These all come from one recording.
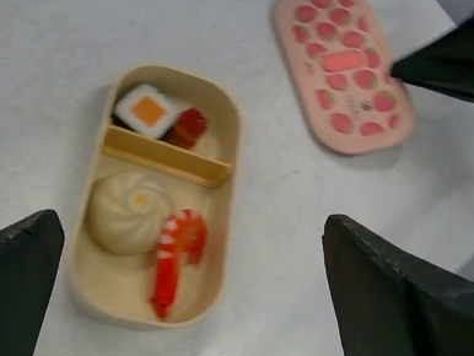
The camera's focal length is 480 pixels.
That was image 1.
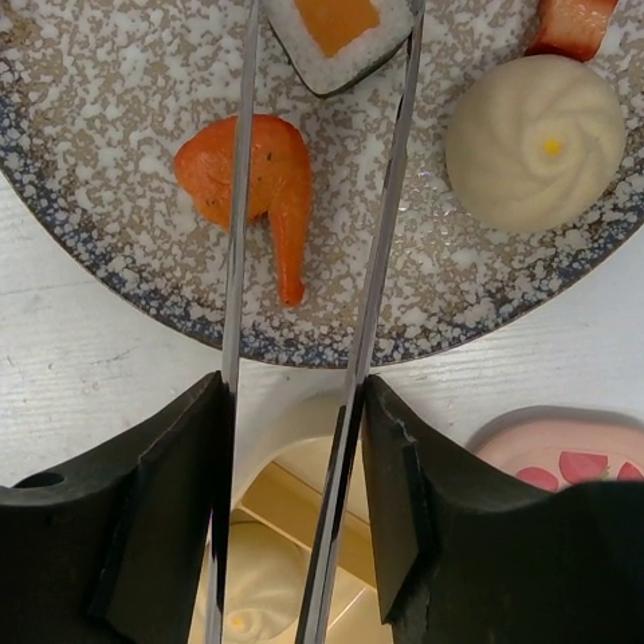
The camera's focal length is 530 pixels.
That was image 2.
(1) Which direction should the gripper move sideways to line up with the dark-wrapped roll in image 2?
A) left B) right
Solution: B) right
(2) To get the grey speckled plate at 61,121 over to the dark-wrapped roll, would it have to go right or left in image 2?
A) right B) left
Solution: A) right
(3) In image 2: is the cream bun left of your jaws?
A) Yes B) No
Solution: B) No
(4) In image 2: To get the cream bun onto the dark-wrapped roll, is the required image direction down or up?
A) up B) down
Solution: A) up
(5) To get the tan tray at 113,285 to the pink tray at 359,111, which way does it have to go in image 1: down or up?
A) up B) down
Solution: A) up
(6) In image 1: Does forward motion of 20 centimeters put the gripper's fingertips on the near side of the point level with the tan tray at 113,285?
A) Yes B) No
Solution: B) No
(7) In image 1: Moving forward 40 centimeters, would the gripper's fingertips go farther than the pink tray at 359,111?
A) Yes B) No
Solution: A) Yes
